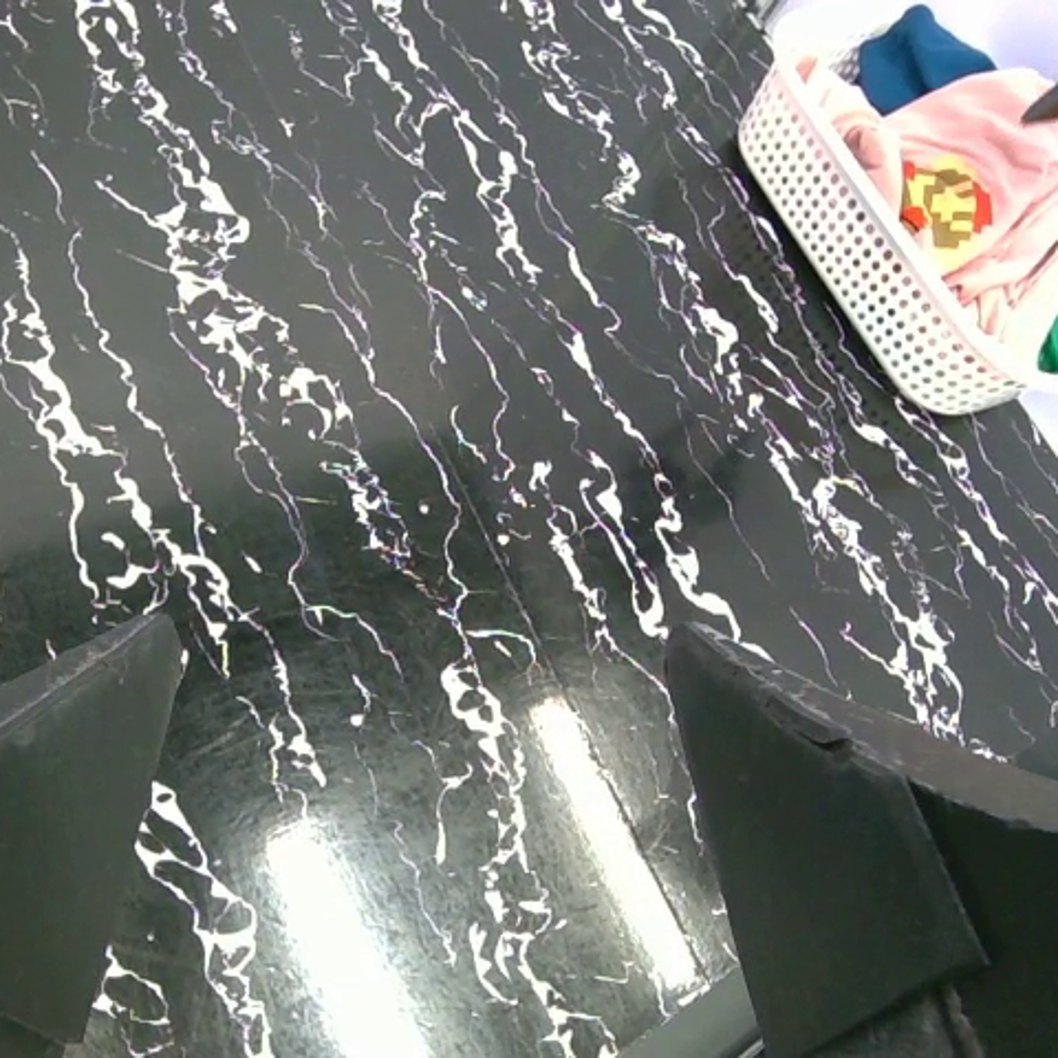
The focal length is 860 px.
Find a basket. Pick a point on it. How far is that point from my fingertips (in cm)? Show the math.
Where the fingertips would meet: pixel (422, 649), depth ≈ 14.9 cm
Basket: pixel (942, 362), depth ≈ 61.0 cm
Forward = object depth - fingertip depth = 61.0 - 14.9 = 46.1 cm
Right of the fingertips ≈ 36.7 cm
Down from the fingertips ≈ -14.5 cm
Straight-line distance = sqrt(forward^2 + right^2 + down^2) = sqrt(46.1^2 + 36.7^2 + (-14.5)^2) = 60.7 cm
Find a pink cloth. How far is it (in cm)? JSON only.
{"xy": [990, 192], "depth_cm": 60.2}
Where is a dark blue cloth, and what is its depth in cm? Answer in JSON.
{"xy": [918, 56], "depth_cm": 67.1}
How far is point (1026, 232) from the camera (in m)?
0.60
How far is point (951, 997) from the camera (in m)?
0.07
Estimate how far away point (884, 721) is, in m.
0.10
